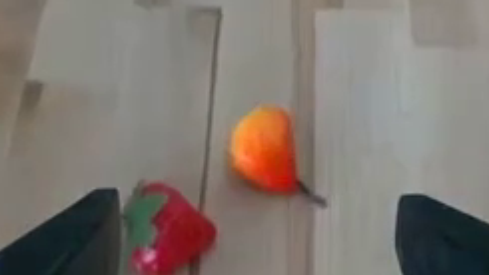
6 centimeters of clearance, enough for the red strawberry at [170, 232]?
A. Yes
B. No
A

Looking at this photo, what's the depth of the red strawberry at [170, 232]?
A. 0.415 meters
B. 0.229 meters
B

